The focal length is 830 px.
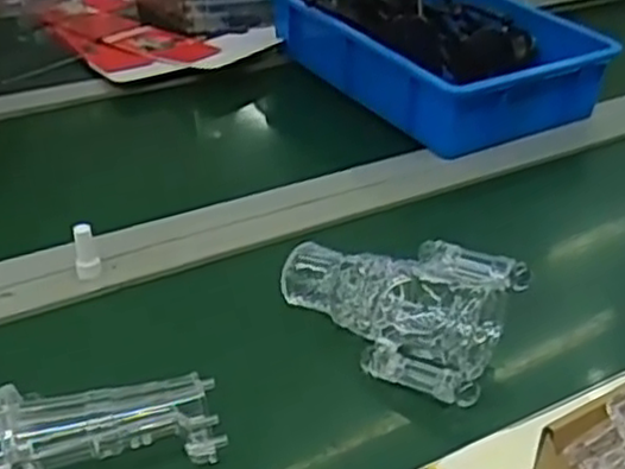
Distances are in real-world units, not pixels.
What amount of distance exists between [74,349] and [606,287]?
1.20m

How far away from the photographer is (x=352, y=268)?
0.68 meters

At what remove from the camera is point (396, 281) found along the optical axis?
0.67 meters

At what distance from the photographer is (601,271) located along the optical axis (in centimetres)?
159.6

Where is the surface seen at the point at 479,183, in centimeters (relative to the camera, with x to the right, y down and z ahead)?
(19.2, -5.9, 95.6)

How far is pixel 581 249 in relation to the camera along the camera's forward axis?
160.6cm

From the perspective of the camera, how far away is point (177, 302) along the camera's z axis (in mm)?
715

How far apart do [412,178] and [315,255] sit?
0.26 m

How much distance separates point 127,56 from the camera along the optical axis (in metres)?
1.14

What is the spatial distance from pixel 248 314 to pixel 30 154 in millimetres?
462

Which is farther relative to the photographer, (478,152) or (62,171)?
(62,171)

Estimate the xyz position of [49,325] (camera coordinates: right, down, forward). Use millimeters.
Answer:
(-218, 76, 702)

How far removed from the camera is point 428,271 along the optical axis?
26.72 inches

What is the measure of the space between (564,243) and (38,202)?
1.02 m

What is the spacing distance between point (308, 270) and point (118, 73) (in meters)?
0.51

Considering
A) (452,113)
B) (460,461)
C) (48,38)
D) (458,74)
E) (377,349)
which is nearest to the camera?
(460,461)

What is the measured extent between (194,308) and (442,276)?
21.3 centimetres

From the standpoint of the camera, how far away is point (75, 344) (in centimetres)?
70.4

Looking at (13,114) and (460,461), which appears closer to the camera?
(460,461)

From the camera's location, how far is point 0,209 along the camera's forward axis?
3.359 feet

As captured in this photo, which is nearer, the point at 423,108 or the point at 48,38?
the point at 423,108

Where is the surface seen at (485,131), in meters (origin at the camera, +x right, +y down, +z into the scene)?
(0.194, -0.116, 0.933)

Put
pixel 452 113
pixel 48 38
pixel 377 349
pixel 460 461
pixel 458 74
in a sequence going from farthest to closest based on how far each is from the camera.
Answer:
pixel 48 38 → pixel 458 74 → pixel 452 113 → pixel 377 349 → pixel 460 461
